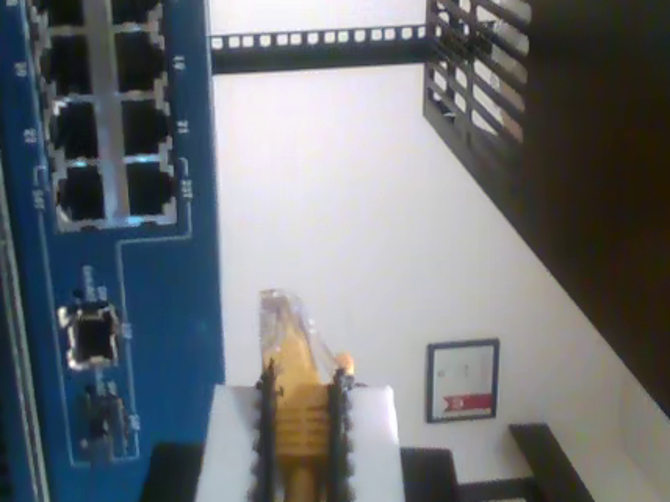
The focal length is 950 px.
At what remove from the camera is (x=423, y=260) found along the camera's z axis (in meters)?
3.679

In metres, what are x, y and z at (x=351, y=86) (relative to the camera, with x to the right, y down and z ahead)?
(0.055, -0.545, 3.140)

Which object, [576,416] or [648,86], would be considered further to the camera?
[576,416]

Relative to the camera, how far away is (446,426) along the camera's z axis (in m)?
4.281

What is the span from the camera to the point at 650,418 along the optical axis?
4.110 m

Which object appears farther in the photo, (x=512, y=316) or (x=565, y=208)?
(x=512, y=316)

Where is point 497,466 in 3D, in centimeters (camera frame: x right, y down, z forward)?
(70.8, 94.4, 426.6)

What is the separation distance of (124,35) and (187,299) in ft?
0.201

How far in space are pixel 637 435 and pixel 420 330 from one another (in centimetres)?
118.0

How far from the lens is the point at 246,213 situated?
3.309m

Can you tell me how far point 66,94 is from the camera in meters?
0.191

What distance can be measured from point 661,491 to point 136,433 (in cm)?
420.9

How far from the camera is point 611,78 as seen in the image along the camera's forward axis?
1.155 ft

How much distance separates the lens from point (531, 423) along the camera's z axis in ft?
14.317

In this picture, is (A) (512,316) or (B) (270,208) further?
(A) (512,316)

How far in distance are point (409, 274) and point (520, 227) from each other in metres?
3.238

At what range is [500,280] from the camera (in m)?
3.785

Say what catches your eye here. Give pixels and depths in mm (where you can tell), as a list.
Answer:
- single small port (93, 335): 215 mm
- blue network switch (158, 301): 215 mm
- yellow-orange cable (295, 349)
- small clear plug (279, 313)
